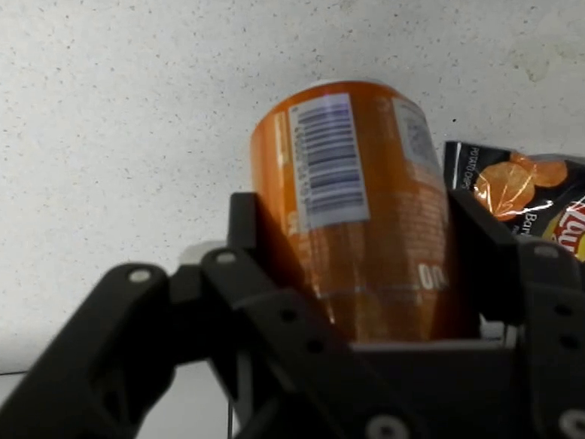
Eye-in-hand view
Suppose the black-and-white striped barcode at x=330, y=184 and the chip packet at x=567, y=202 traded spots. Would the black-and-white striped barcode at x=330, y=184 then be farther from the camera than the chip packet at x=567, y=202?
yes
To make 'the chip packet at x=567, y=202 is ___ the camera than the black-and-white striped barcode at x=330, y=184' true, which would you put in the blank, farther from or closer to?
farther from
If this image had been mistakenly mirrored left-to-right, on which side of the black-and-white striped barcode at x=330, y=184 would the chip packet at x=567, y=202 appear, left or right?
left
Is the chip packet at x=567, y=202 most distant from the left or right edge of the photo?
left
